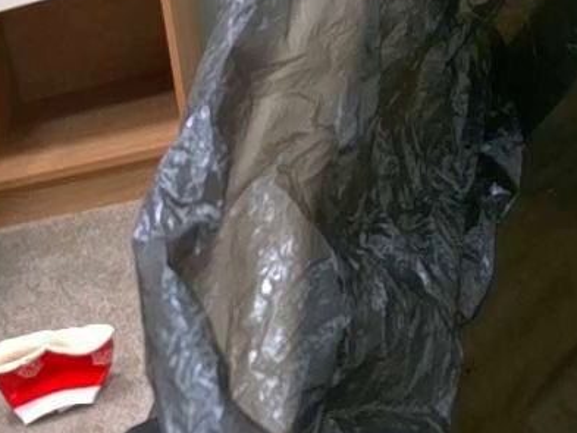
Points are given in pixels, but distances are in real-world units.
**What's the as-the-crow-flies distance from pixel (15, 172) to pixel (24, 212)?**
Straight line: 5 centimeters.

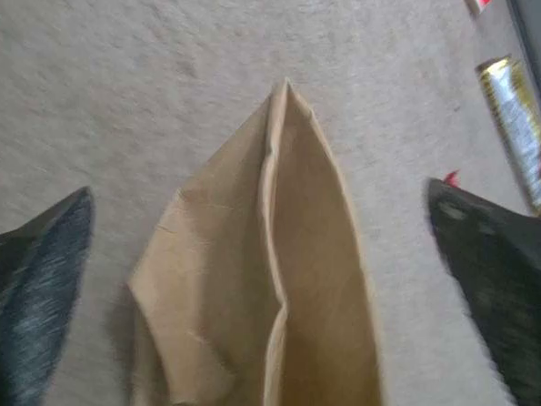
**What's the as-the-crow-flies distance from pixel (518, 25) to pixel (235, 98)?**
Straight line: 97 centimeters.

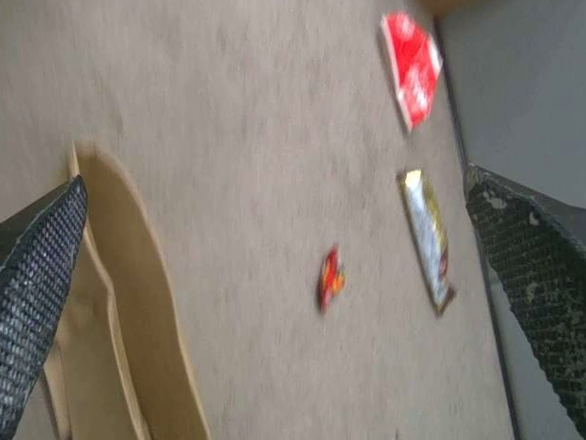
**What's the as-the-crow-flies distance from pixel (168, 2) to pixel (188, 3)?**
Straight line: 3 centimeters.

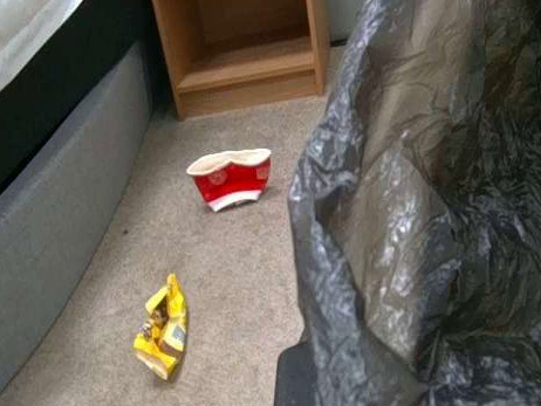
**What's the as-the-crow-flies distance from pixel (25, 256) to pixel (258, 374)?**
Straight line: 39 centimeters.

